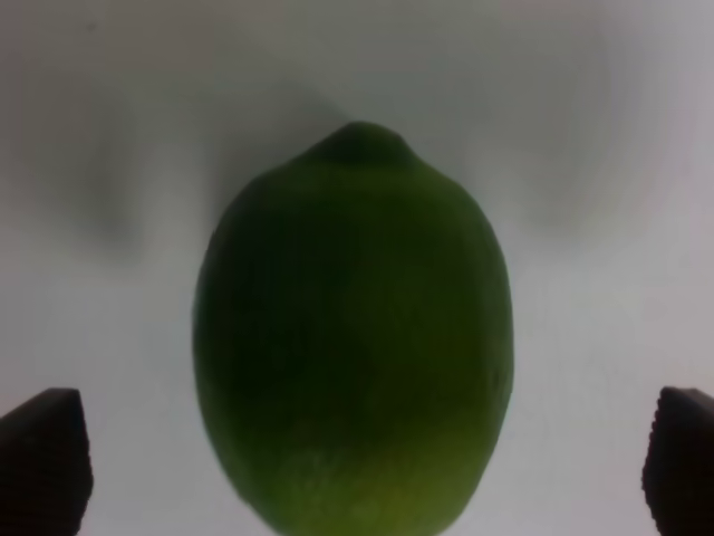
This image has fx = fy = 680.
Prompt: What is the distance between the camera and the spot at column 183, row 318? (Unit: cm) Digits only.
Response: 16

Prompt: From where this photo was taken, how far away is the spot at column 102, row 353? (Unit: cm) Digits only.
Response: 16

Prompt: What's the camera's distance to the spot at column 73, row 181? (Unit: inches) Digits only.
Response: 6

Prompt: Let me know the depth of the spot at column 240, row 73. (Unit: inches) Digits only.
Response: 6

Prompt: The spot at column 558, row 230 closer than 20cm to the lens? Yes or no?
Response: Yes

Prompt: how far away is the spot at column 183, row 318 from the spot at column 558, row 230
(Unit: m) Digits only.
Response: 0.09

